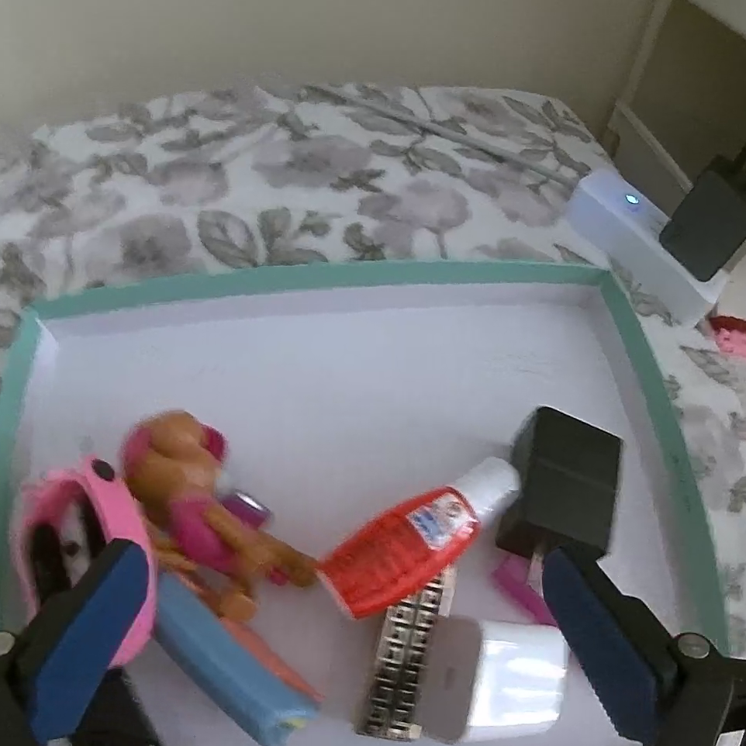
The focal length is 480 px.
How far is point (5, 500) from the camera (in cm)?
16.0
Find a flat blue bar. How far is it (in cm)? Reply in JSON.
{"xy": [225, 672], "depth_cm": 11.9}
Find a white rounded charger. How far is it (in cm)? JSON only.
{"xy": [519, 680], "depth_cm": 12.4}
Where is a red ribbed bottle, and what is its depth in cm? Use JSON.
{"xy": [403, 548], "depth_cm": 14.1}
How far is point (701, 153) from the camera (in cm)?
31.1
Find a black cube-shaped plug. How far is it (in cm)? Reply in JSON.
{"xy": [566, 490], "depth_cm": 15.3}
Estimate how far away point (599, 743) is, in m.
0.139
